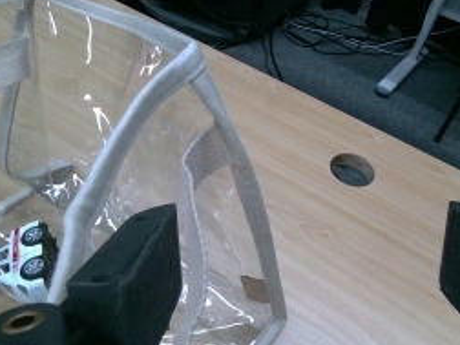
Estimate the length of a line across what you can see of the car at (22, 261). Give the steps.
Actual size ≈ 5.3 cm
Opposite edges: (13, 297), (33, 221)
Apparent size = √((33 − 13)² + (297 − 221)²) = 79 px
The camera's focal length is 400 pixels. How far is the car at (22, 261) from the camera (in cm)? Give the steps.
Depth = focal length × actual size / apparent size = 400 × 5.3 / 79 = 26.8 cm
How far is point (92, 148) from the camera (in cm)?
38.2
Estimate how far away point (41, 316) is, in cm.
6.2
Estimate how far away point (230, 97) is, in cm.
47.0
